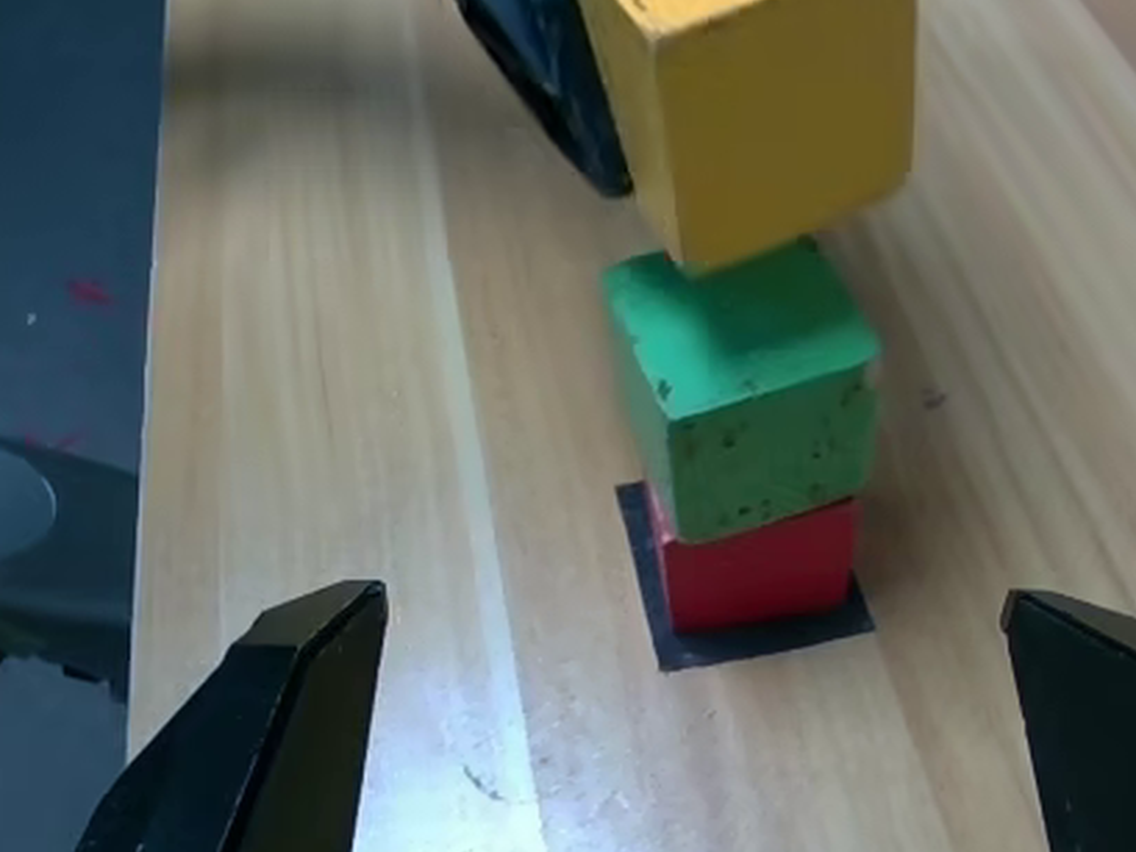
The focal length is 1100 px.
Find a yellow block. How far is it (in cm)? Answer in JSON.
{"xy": [751, 29], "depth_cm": 15.2}
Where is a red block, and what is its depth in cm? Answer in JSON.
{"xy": [781, 570], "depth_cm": 23.6}
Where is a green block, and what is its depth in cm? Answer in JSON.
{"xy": [745, 362], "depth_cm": 19.2}
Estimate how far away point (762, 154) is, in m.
0.164
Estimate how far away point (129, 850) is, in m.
0.080
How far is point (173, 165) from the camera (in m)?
0.367
